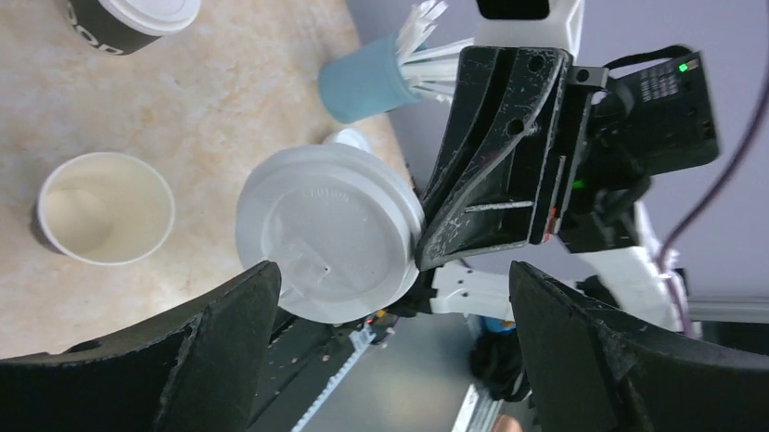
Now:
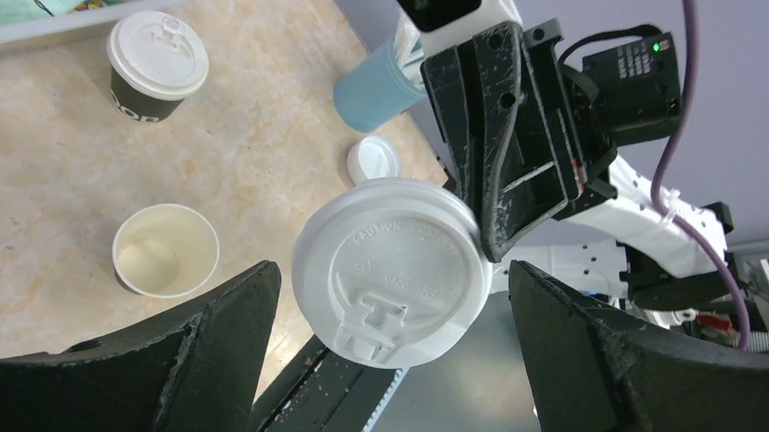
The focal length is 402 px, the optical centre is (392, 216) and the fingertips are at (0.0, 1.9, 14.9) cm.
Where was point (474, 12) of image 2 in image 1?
[537, 21]
